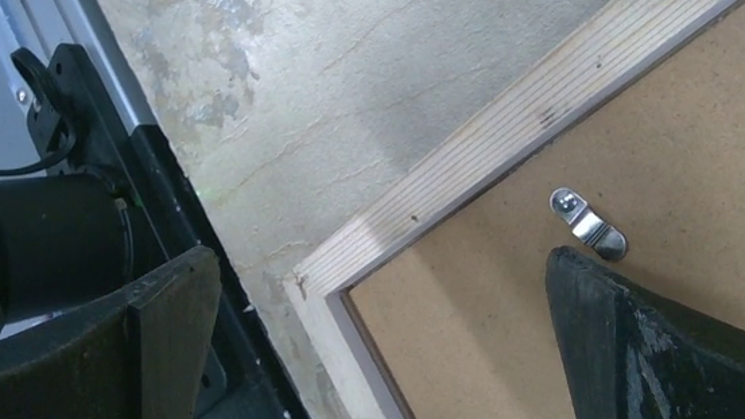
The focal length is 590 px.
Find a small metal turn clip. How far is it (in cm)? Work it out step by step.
Location: (590, 228)
Opposite edges: (552, 193), (622, 256)
Size in the image = √((622 − 552)² + (256 − 193)²) = 94 px
Actual size ≈ 2.3 cm
Depth = focal length × actual size / size in the image = 590 × 2.3 / 94 = 14.4 cm
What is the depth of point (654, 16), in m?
0.125
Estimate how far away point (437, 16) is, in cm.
17.9
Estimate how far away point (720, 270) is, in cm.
13.1
